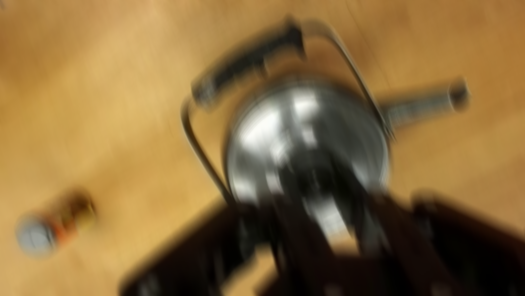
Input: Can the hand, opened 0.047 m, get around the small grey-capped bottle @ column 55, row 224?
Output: yes
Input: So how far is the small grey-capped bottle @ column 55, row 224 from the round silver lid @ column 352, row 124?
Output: 0.229 m
